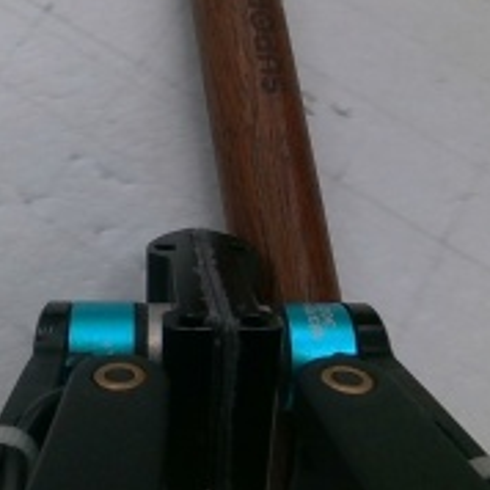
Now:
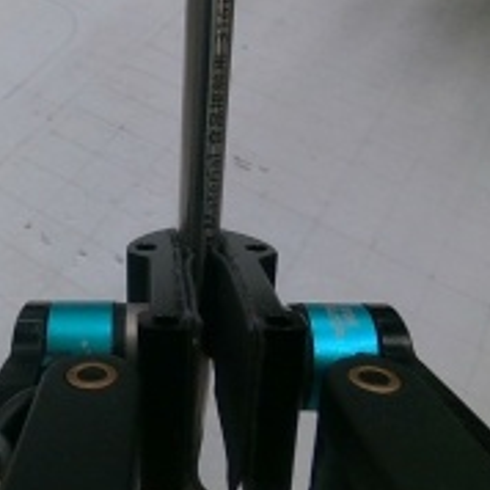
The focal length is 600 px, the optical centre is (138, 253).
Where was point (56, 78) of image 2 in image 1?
out of view
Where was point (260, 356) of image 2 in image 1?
on the gripper
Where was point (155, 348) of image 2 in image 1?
on the gripper
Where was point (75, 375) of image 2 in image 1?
on the gripper
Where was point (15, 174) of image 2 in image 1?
out of view
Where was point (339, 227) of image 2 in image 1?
out of view
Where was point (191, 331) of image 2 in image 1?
on the gripper
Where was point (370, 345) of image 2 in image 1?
on the gripper
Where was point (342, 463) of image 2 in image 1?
on the gripper
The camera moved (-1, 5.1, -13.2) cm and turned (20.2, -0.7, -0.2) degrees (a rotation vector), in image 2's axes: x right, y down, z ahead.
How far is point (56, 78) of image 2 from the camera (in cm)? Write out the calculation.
Match in image 1: out of view, so can't triangulate
Estimated depth ≈ 29.0 cm
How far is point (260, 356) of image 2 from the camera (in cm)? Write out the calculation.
Match in image 1: it moves with the camera, so can't triangulate
Estimated depth ≈ 7.3 cm
